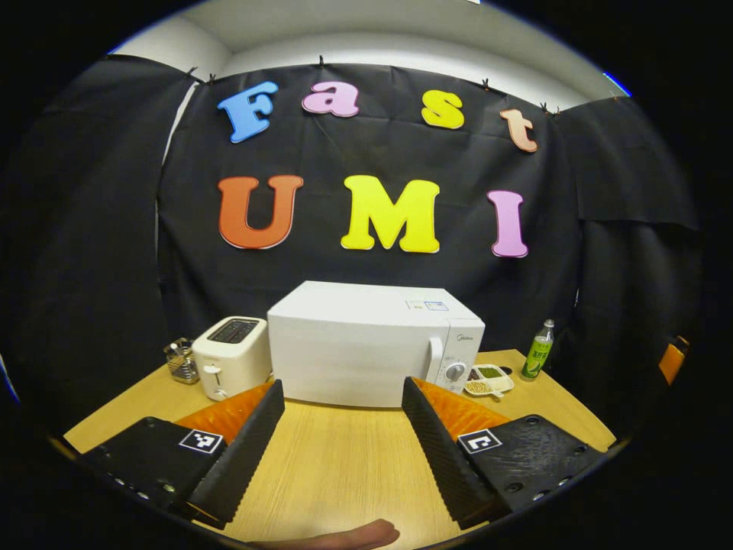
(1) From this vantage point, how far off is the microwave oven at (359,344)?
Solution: 41.8 centimeters
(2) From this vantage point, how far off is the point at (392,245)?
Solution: 84.1 centimeters
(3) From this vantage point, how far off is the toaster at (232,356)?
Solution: 39.3 centimeters
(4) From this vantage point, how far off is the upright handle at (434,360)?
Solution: 40.0 centimeters
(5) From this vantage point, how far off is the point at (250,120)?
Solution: 71.0 centimeters
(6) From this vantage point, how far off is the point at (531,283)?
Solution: 84.3 centimeters
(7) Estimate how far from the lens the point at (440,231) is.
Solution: 84.1 centimeters
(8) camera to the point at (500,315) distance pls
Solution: 85.9 centimeters
